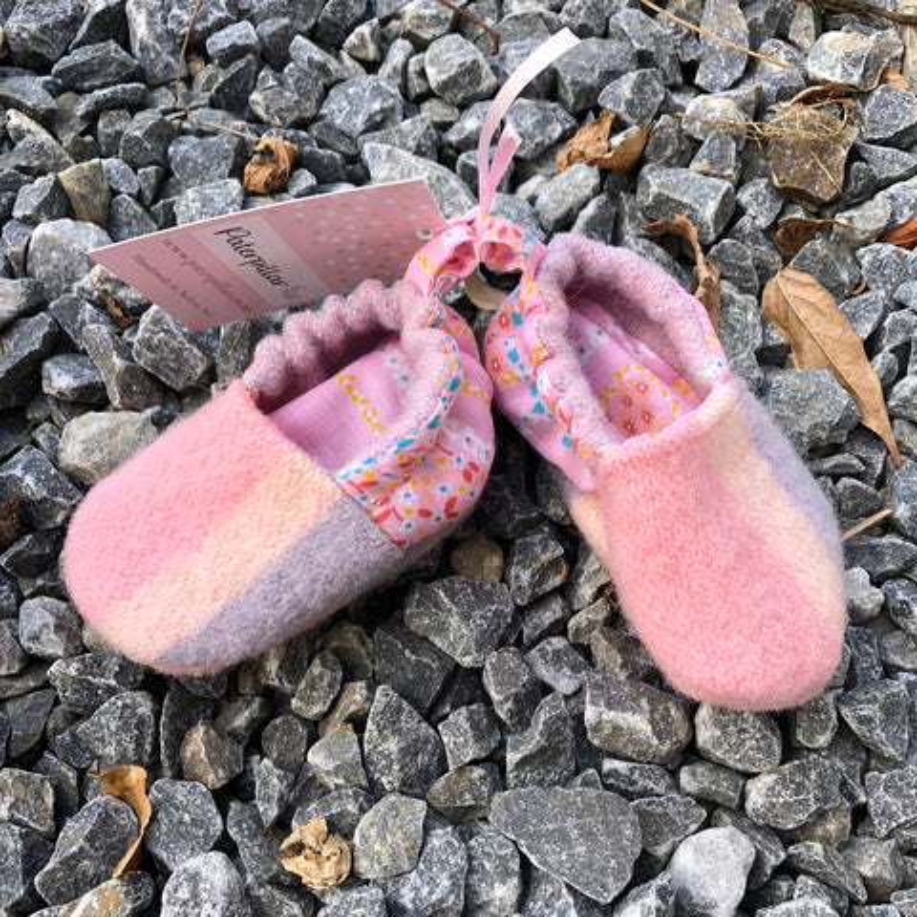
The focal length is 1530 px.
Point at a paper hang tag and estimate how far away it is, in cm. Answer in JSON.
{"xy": [277, 253], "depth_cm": 35.3}
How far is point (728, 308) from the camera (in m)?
0.384
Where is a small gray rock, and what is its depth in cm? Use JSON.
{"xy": [574, 835], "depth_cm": 31.6}
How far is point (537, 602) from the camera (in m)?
0.351
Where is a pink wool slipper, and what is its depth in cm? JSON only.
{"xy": [673, 476], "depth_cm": 32.1}
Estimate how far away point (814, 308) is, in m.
0.383
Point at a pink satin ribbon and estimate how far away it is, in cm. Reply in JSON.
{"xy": [480, 222], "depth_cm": 34.6}
